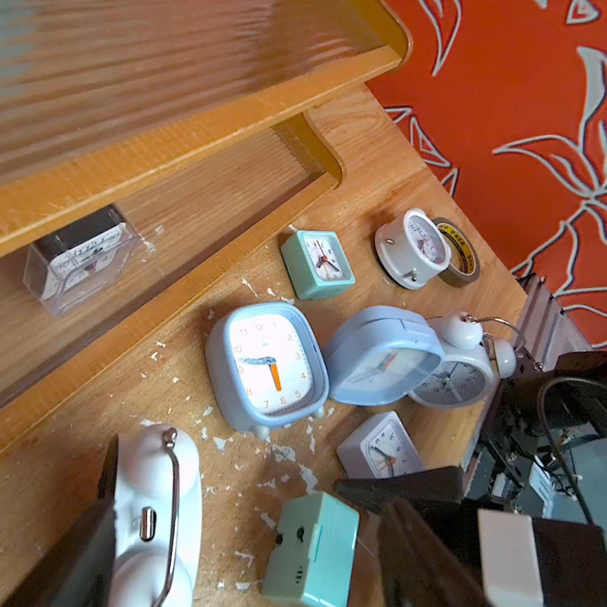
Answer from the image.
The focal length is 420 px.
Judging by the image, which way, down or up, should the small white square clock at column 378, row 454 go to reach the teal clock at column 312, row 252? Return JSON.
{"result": "up"}
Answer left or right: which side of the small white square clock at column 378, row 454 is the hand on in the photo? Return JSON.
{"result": "left"}
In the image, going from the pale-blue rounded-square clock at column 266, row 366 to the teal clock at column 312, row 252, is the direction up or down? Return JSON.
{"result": "up"}
